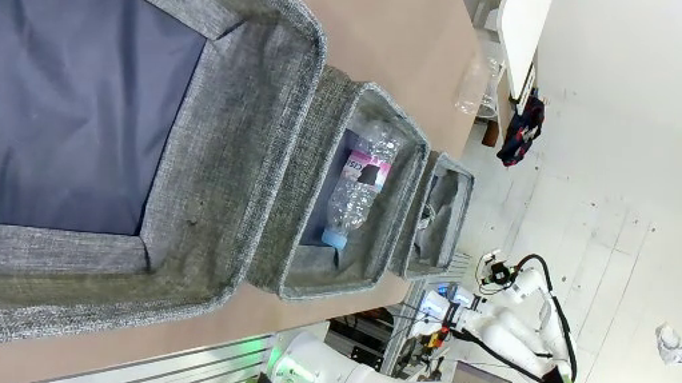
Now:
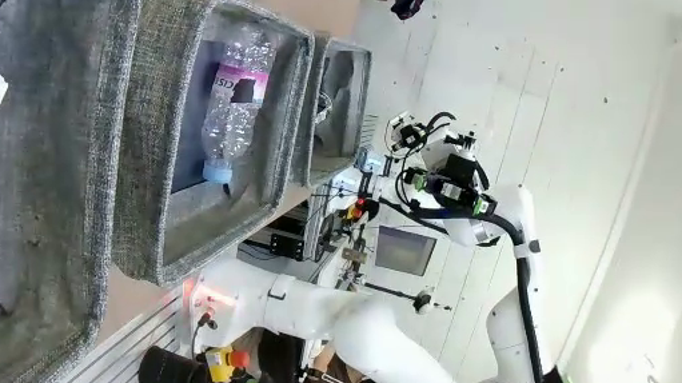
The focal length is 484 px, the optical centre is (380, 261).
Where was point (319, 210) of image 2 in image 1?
[403, 330]
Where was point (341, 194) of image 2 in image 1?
[426, 319]
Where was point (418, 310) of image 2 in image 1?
out of view
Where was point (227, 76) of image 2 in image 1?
[357, 160]
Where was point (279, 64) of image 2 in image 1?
[398, 164]
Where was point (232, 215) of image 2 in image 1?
[338, 280]
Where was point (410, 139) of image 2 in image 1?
[499, 275]
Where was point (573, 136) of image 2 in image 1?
[657, 297]
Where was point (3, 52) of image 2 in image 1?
[211, 74]
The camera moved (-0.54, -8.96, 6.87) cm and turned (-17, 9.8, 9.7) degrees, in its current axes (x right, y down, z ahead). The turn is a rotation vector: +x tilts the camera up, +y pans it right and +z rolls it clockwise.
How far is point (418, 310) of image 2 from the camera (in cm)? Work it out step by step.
In image 1: out of view, so can't triangulate
Depth ~ 319.5 cm
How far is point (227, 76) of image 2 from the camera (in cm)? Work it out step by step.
In image 1: (357, 160)
Lens distortion: too large to triangulate
Depth ~ 44.0 cm
